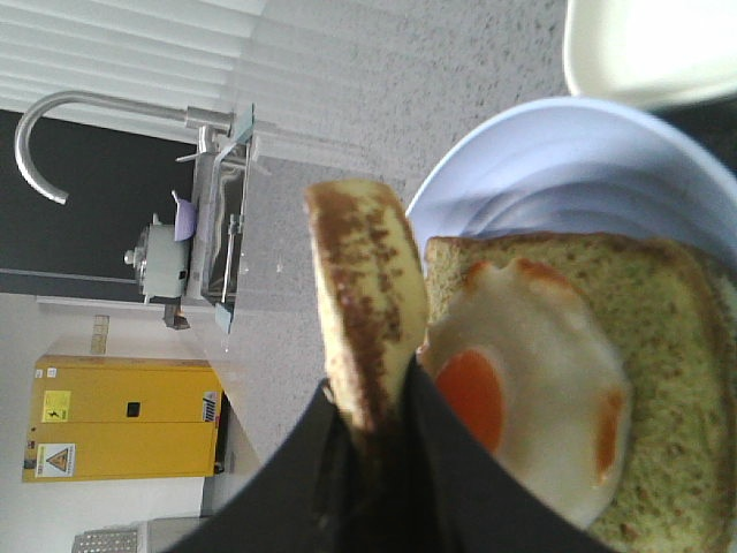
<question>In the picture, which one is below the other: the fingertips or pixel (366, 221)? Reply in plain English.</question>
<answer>In the picture, the fingertips are below pixel (366, 221).</answer>
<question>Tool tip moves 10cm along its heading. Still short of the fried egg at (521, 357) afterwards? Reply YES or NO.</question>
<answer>NO.</answer>
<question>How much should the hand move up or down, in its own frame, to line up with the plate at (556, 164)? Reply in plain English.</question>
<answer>The up/down move of the end effector in its own frame that lines it up with the plate at (556, 164) is 3.3cm up.</answer>
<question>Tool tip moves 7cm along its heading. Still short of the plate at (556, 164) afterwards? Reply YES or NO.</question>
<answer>YES.</answer>
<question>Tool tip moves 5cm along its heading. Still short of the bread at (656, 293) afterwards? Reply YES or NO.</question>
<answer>NO.</answer>
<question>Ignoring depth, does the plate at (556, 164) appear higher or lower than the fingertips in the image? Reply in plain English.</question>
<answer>In the image, the plate at (556, 164) appears higher than the fingertips.</answer>
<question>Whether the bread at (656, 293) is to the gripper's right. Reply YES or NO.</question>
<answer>YES.</answer>
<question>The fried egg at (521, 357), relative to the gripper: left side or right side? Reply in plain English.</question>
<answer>For alignment with the fried egg at (521, 357), the direction of travel is right.</answer>
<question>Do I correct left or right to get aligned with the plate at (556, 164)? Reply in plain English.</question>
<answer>From the hand's current position, the plate at (556, 164) is to the right.</answer>
